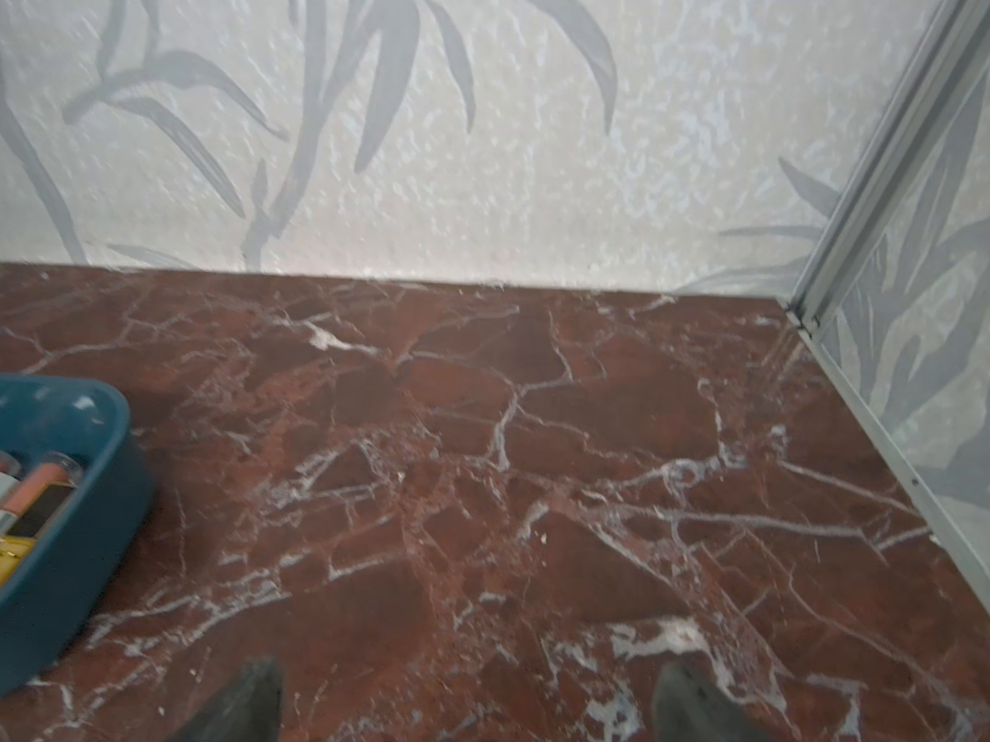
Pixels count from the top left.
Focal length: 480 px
side offset from the gripper to the marble at (497, 498): 0.8 inches right.
camera-to-marble at (497, 498) distance: 12.5 inches.
